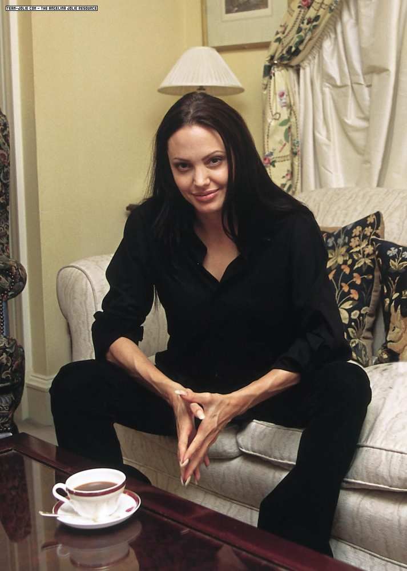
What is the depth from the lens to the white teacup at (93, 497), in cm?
98.1
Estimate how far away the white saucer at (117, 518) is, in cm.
98.9
